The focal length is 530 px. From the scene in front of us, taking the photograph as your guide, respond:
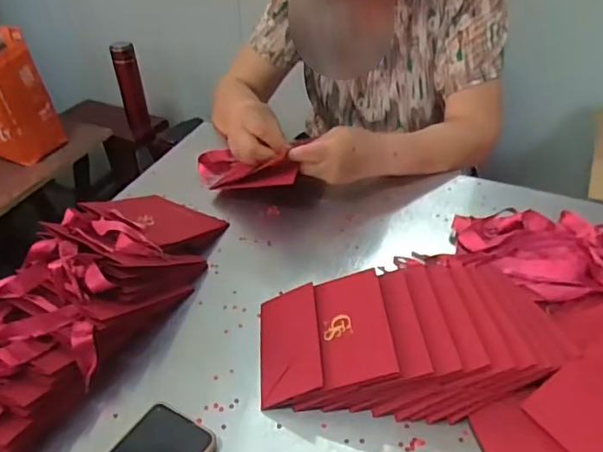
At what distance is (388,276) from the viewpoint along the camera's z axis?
574 millimetres

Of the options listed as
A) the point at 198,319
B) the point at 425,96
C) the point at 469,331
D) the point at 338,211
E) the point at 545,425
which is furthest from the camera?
the point at 425,96

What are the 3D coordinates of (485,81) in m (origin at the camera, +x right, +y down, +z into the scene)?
(0.291, -0.228, 0.864)

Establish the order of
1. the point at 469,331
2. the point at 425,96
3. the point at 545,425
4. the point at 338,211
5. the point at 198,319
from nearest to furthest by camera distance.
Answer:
the point at 545,425, the point at 469,331, the point at 198,319, the point at 338,211, the point at 425,96

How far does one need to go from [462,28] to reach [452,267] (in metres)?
0.464

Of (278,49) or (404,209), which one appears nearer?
(404,209)

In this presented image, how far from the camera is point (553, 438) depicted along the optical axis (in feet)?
1.473

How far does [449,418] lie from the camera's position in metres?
0.487

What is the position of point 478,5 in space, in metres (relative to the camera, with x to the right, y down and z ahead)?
(0.273, -0.339, 0.854)

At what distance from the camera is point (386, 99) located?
0.996 metres

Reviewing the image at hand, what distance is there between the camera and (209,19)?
5.966ft

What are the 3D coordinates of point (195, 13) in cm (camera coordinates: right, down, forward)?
(-35.3, -70.2, 180.3)

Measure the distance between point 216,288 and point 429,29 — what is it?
0.574m

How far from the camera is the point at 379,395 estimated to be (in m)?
0.490

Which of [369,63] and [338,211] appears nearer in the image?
[338,211]

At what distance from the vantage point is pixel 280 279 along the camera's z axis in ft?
2.121

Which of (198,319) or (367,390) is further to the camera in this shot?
(198,319)

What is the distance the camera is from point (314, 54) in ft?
3.287

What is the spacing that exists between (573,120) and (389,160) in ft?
2.303

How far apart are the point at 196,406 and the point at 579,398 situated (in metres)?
0.352

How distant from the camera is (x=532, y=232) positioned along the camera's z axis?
2.110ft

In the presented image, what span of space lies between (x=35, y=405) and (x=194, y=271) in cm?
23.9

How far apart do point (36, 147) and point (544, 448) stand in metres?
1.348
